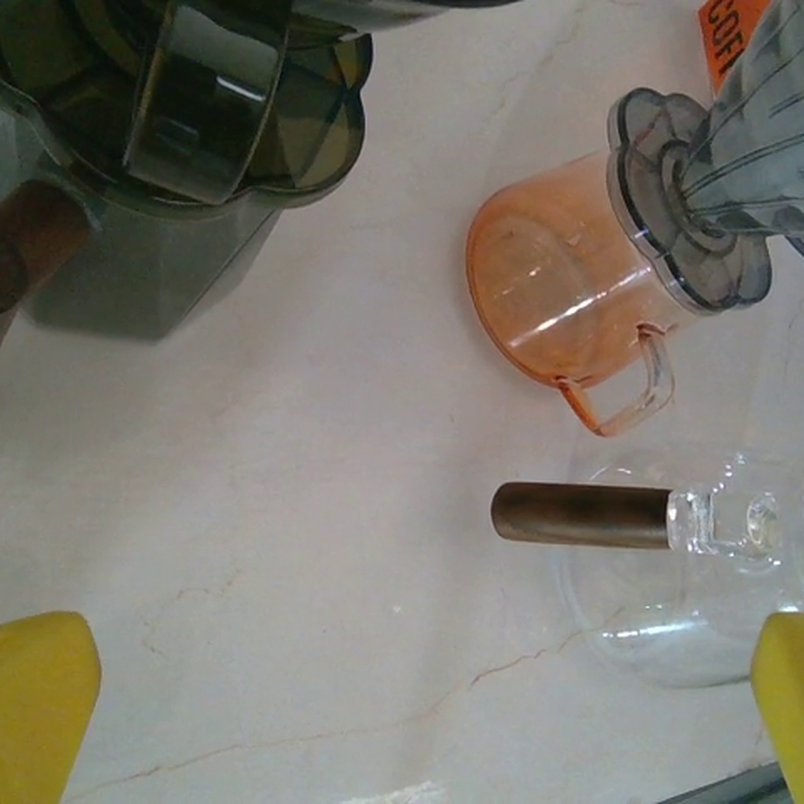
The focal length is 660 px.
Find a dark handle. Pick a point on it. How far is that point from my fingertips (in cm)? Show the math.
Where the fingertips would meet: pixel (425, 646), depth ≈ 9.4 cm
Dark handle: pixel (531, 511), depth ≈ 23.4 cm
Forward = object depth − fingertip depth = 23.4 − 9.4 = 14.0 cm
Right of the fingertips ≈ 4.0 cm
Down from the fingertips ≈ 0.4 cm
Distance = √(forward² + right² + down²) = √(14.0² + 4.0² + 0.4²) = 14.6 cm
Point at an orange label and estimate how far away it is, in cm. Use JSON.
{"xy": [724, 49], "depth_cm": 47.3}
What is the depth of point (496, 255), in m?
0.29
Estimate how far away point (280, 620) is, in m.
0.22
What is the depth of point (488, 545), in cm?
27.8
